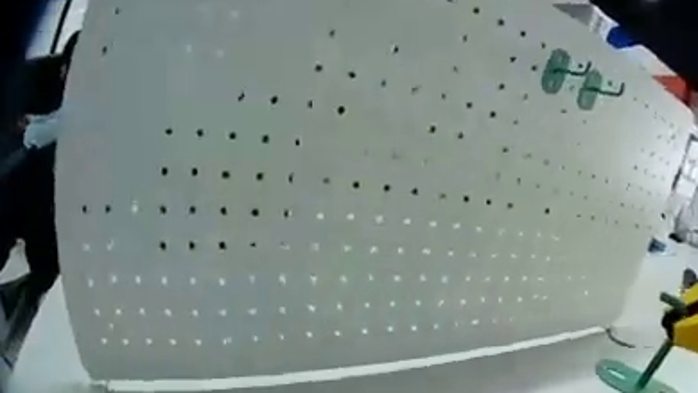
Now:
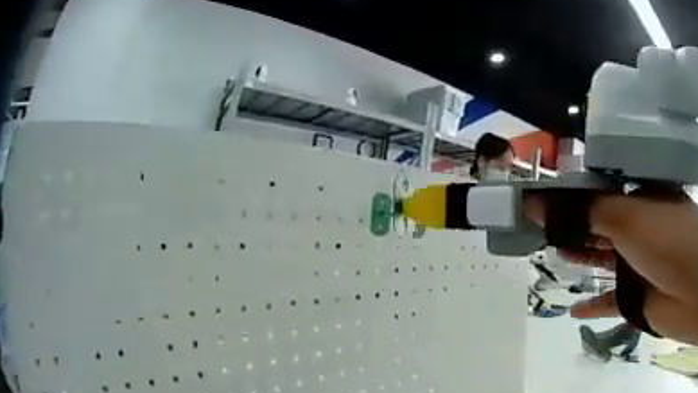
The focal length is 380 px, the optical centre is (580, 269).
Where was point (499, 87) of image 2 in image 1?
[644, 21]
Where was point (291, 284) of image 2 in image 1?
[438, 109]
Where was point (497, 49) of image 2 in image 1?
out of view
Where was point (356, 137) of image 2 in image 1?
hidden
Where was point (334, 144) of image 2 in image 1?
hidden
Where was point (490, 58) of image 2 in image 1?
out of view
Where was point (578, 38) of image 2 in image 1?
out of view
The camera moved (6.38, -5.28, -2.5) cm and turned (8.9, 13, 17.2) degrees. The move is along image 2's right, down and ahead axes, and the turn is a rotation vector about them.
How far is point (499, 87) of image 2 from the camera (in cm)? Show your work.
In image 1: (644, 21)
Lens distortion: too large to triangulate
Depth by eye: about 401.6 cm
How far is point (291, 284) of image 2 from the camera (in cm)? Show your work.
In image 1: (438, 109)
Lens distortion: too large to triangulate
Depth by eye: about 26.8 cm
